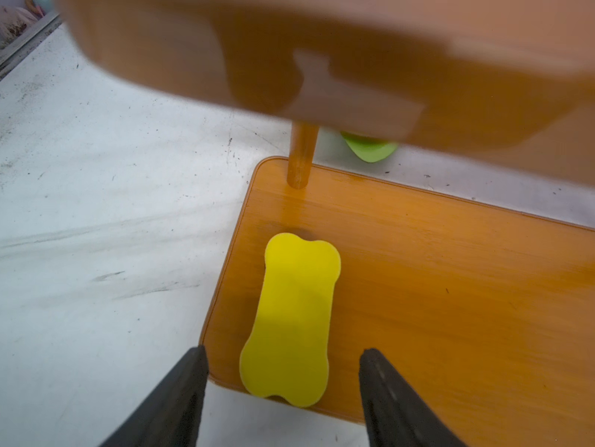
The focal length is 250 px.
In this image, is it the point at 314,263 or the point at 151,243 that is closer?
the point at 314,263

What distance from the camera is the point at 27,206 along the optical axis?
0.16 meters

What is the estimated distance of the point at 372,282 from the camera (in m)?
0.15

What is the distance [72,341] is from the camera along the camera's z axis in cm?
12.9

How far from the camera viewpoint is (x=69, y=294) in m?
0.14

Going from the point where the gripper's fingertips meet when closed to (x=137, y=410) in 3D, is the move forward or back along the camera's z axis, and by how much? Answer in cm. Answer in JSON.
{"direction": "back", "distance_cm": 3.1}

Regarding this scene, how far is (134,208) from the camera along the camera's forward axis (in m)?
0.16

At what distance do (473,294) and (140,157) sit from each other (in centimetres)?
23.9

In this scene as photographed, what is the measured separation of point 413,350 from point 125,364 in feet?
0.50

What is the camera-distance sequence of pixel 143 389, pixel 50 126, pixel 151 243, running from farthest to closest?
pixel 50 126 → pixel 151 243 → pixel 143 389

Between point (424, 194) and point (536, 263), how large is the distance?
0.08 m

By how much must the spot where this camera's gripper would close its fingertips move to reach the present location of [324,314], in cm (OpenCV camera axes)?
(1.7, -0.8, 2.5)

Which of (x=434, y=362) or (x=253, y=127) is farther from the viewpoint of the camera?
(x=253, y=127)

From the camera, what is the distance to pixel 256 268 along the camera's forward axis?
0.15 metres

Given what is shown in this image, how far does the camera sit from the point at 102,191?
0.17 metres

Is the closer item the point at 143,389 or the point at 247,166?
the point at 143,389

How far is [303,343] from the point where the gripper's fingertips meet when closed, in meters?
0.02

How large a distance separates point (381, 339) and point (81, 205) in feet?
0.67

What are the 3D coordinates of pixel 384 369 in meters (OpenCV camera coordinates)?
(0.028, 0.044, 0.083)

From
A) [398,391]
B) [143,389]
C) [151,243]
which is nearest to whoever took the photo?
[398,391]

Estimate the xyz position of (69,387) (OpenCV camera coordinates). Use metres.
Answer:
(-0.114, 0.077, 0.121)

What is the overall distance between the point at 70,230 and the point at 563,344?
0.981 ft

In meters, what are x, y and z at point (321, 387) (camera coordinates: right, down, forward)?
(0.010, 0.066, 0.108)

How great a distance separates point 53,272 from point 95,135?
10.1 cm

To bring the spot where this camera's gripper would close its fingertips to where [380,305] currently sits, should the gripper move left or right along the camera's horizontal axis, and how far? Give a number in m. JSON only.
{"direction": "right", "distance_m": 0.051}

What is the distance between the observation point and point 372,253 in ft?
0.52

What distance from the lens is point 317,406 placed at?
12.5cm
